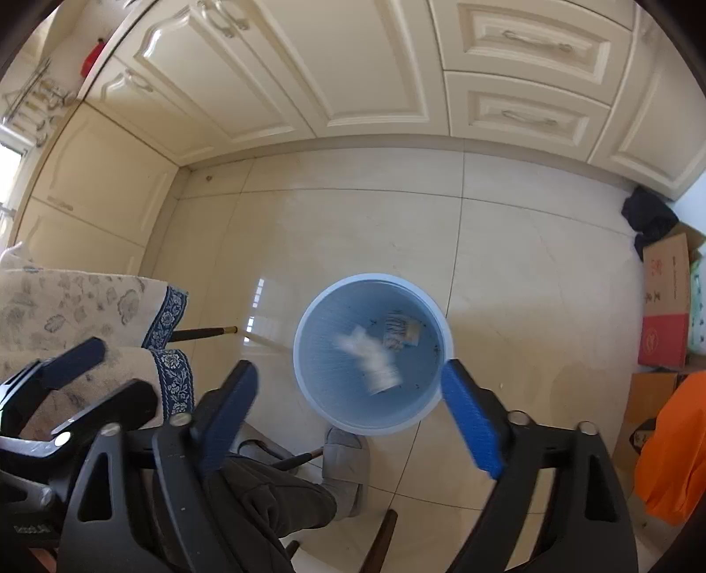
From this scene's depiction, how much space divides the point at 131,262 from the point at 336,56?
1.103 metres

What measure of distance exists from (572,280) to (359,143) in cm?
71.5

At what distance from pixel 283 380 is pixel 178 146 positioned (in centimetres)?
100.9

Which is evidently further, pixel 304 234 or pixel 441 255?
pixel 304 234

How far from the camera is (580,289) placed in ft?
1.599

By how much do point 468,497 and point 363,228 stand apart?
29.47 inches

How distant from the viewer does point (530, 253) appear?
1.813ft

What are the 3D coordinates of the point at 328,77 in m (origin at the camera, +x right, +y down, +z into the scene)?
(-0.042, -0.496, 0.495)

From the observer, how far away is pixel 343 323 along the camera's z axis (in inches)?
20.49

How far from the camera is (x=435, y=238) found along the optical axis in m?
0.643

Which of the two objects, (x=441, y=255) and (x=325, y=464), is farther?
(x=441, y=255)

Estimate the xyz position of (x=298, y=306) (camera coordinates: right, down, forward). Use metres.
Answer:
(-0.127, 0.046, 0.724)

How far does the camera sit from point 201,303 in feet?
2.802

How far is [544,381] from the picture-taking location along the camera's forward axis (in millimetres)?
480

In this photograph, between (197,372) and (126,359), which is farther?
(197,372)

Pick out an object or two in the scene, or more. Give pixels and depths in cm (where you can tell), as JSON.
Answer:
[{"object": "orange bag", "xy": [675, 454]}, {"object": "small printed wrapper", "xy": [399, 333], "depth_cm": 57.1}]

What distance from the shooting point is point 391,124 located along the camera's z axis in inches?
24.55

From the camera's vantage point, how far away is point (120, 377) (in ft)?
0.560
